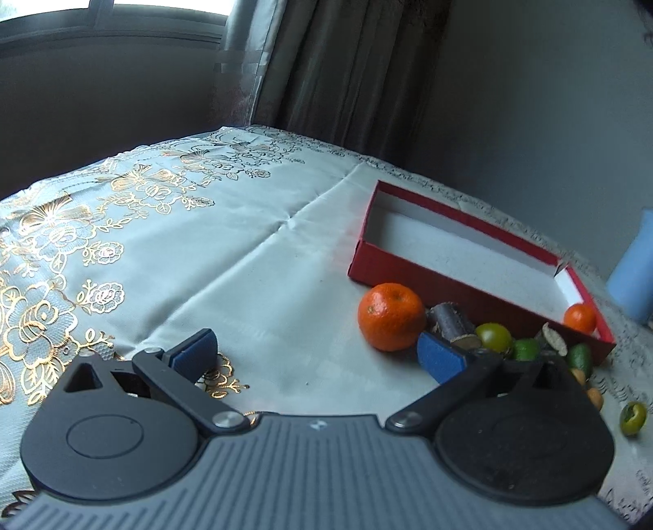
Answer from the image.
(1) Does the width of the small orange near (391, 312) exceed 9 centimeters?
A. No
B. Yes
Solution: A.
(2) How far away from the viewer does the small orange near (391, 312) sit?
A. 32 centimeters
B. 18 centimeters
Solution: B.
